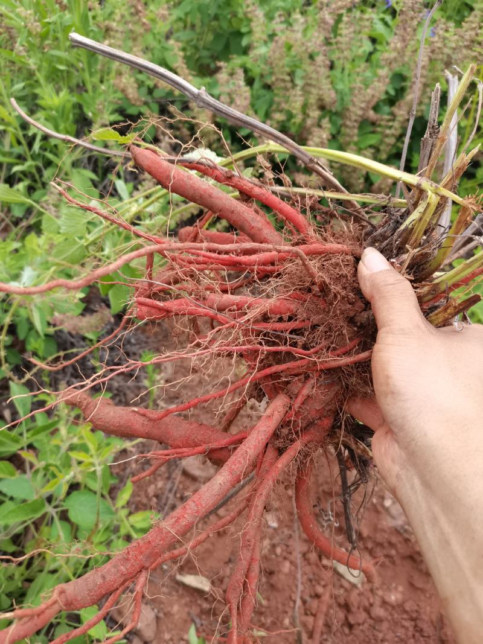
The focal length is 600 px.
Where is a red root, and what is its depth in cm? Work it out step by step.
Location: (148, 425)
Endpoints: (63, 401), (228, 451)
Size in the image = sqrt((228 - 63)**2 + (451 - 401)**2) = 172 px
Real size ~ 11.9 cm
Distance = focal length * real size / size in the image = 600 * 11.9 / 172 = 41.5 cm
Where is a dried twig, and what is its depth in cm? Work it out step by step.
Location: (211, 105)
Endpoints: (71, 34), (357, 206)
Size in the image = sqrt((357 - 71)**2 + (206 - 34)**2) = 334 px
Real size ~ 20.6 cm
Distance = focal length * real size / size in the image = 600 * 20.6 / 334 = 37.0 cm
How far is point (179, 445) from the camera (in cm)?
41.5
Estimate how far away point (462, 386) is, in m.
0.339
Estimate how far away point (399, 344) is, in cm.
34.4
